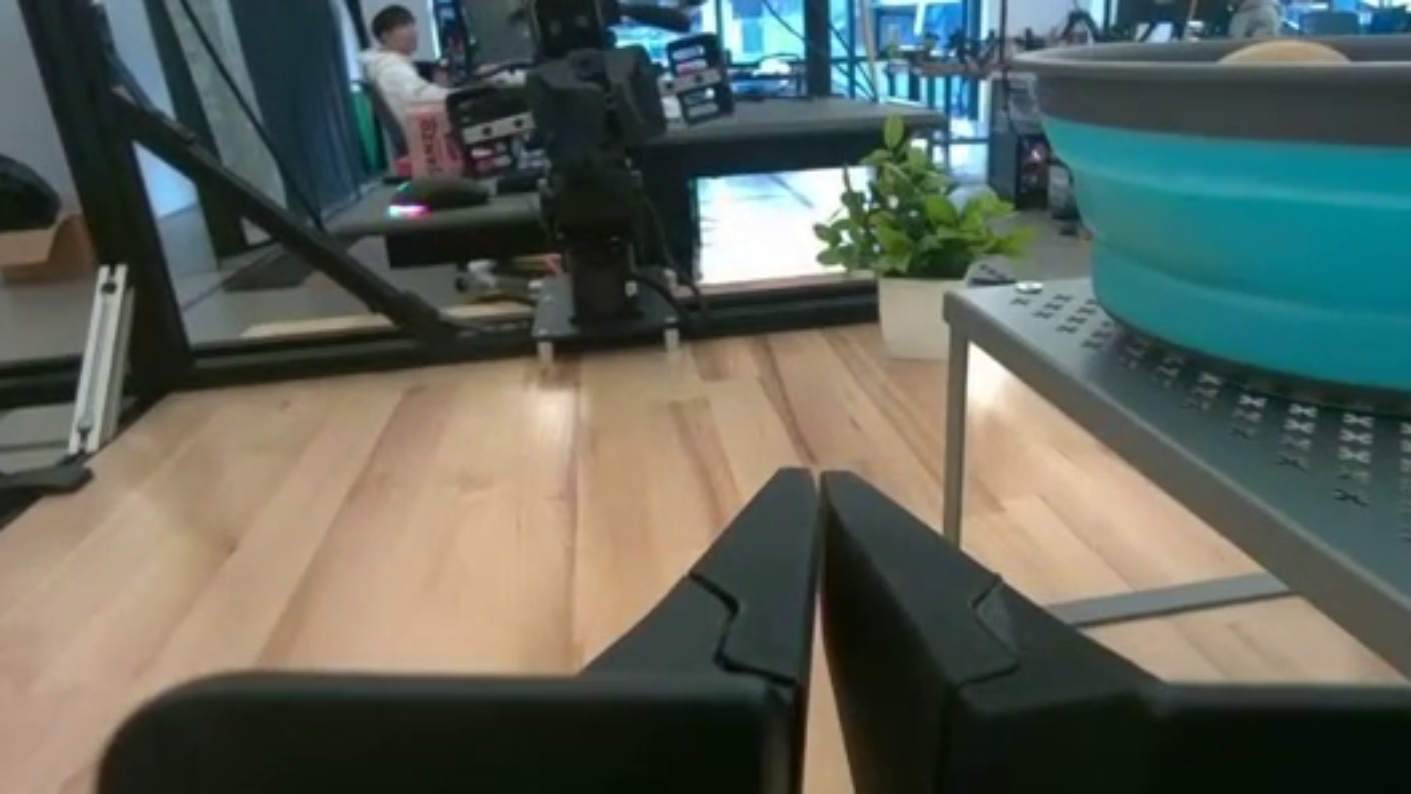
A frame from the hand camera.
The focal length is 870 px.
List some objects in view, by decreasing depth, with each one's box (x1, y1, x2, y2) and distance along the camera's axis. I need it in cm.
- computer monitor: [874, 3, 922, 51], 440.9 cm
- computer monitor: [922, 3, 965, 40], 440.9 cm
- green potted plant: [815, 118, 1032, 358], 64.4 cm

